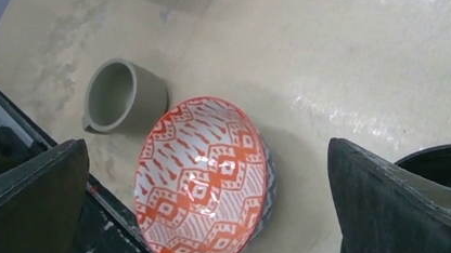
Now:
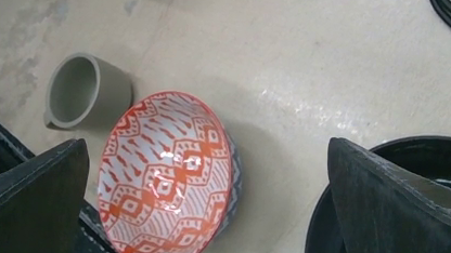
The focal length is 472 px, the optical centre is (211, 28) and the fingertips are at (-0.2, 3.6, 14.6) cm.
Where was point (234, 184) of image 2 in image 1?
[269, 189]
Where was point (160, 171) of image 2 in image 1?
[196, 175]
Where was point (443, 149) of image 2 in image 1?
out of view
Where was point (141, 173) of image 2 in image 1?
[176, 177]
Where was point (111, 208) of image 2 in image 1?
[147, 210]
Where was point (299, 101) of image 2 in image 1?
[334, 107]
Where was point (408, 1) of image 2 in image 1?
[444, 8]
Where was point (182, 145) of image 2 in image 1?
[217, 150]
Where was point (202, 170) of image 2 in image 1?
[236, 175]
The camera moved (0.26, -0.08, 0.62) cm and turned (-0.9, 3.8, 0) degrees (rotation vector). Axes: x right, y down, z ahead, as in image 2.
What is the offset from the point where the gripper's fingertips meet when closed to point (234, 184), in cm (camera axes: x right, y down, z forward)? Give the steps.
Same point in image 1: (269, 189)
Lens distortion: small
Corrected for the turn = (269, 189) rotated by (0.9, -3.8, 0) degrees = (237, 180)
Parallax in y = 180 - 184 = -4 px, too small to triangulate
Depth by eye ≈ 29.7 cm
Right of the camera = (x - centre x) * depth / focal length = (234 - 211) * 29.7 / 472 = 1.4 cm
Down from the camera = (y - centre y) * depth / focal length = (184 - 28) * 29.7 / 472 = 9.8 cm
From the fingertips = (right, down, depth) - fingertips = (1.4, 9.8, 29.7) - (-0.2, 3.6, 14.6) = (1.6, 6.2, 15.1) cm
Between the fingers? no
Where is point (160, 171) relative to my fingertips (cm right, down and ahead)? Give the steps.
Same point in image 1: (196, 175)
Lens distortion: small
Corrected for the turn = (196, 175) rotated by (0.9, -3.8, 0) degrees = (165, 168)
Parallax in x = 165 - 160 = 5 px, too small to triangulate
Depth by eye ≈ 37.2 cm
Right of the camera = (x - centre x) * depth / focal length = (160 - 211) * 37.2 / 472 = -4.0 cm
Down from the camera = (y - centre y) * depth / focal length = (171 - 28) * 37.2 / 472 = 11.3 cm
From the fingertips = (right, down, depth) - fingertips = (-4.0, 11.3, 37.2) - (-0.2, 3.6, 14.6) = (-3.8, 7.7, 22.6) cm
Between the fingers? no
